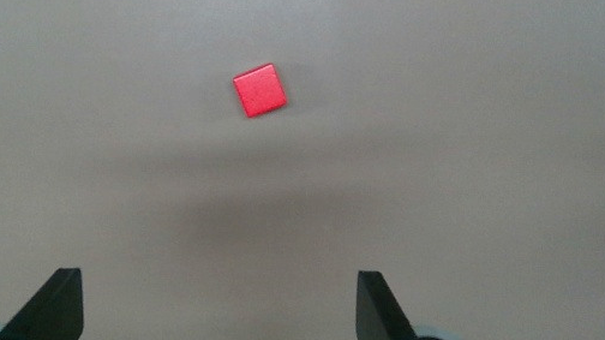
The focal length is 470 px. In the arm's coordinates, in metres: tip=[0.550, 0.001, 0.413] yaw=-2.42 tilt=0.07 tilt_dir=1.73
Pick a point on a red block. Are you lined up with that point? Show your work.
Red block: pixel (259, 87)
Where the gripper would land: (255, 109)
Error right in the image ≈ 0.006 m
Error up in the image ≈ 0.027 m
Image right, in the arm's axes = (cos(yaw), sin(yaw)) = (cos(-2.42), sin(-2.42)) = (-0.751, -0.661)
Image up, in the arm's axes = (-sin(yaw), cos(yaw)) = (0.661, -0.751)
Move = error right * image right + error up * image up = 0.006 * (-0.751, -0.661) + 0.027 * (0.661, -0.751) = (0.013, -0.024) m
Goal = tip + move = (0.550, 0.001) + (0.013, -0.024) = (0.563, -0.023) m
Distance to move = sqrt(0.013^2 + (-0.024)^2) = 0.027 m
Lined up (within 0.02 m)? 0.027 >= 0.02, so no
